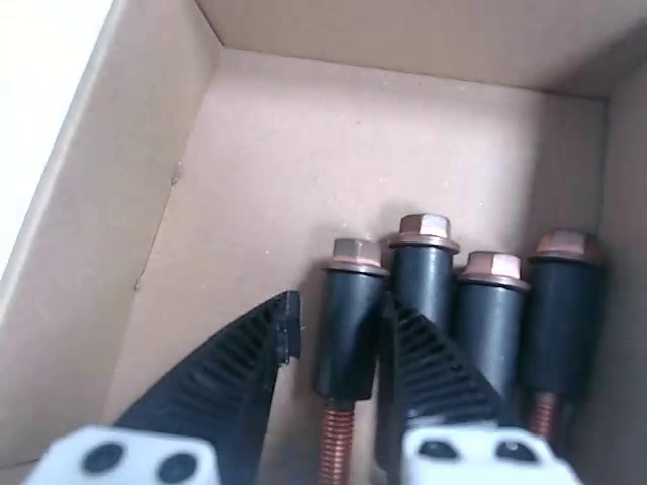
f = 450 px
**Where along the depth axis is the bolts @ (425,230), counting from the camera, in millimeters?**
146 millimeters

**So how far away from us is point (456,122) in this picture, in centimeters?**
16.9 centimeters

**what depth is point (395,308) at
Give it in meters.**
0.129 meters

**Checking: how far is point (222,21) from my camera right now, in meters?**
0.182 meters

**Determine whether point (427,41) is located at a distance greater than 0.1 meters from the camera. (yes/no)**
yes

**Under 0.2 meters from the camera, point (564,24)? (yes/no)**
yes

